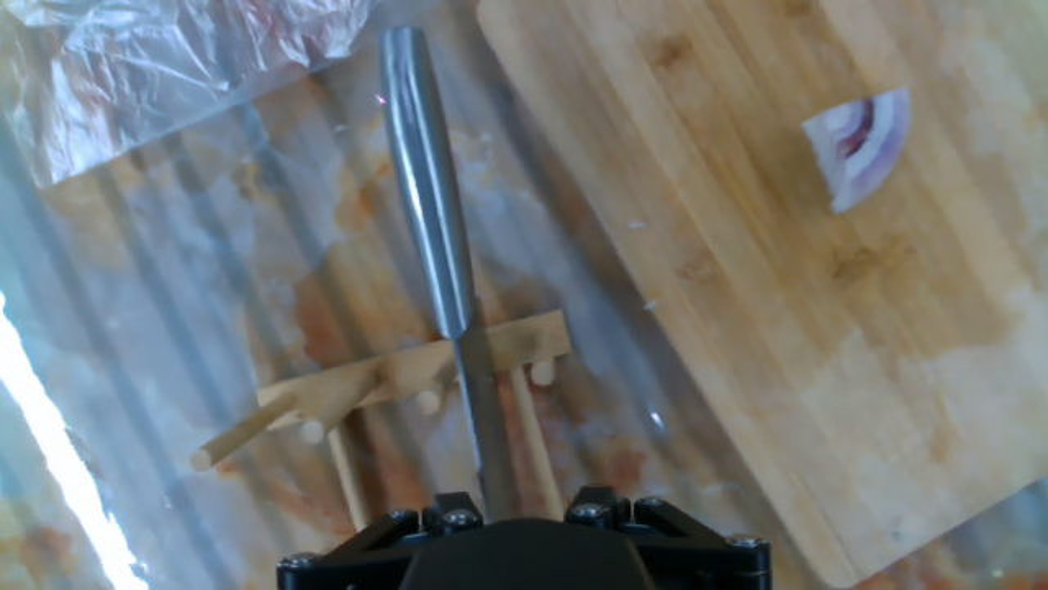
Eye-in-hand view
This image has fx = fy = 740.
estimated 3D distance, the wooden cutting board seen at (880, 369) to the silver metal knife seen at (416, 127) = 245 mm.
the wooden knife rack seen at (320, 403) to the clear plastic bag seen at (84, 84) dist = 200 mm.
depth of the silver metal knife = 271 mm.
